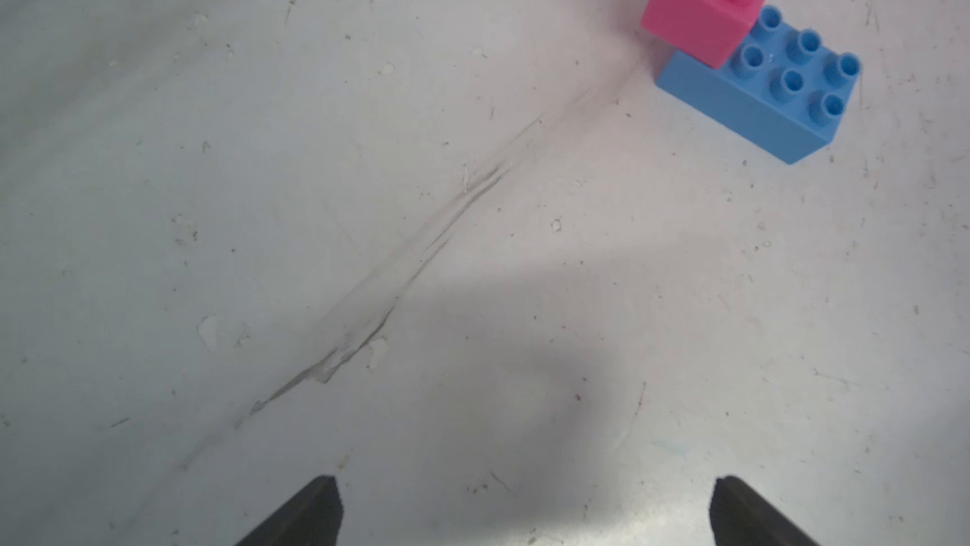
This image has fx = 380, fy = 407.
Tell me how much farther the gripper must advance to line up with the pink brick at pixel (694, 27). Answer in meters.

roughly 0.082 metres

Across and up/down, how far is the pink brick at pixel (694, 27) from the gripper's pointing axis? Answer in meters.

0.053 metres right / 0.102 metres up

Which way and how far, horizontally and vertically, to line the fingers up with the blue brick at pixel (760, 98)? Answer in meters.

0.081 metres right / 0.082 metres up

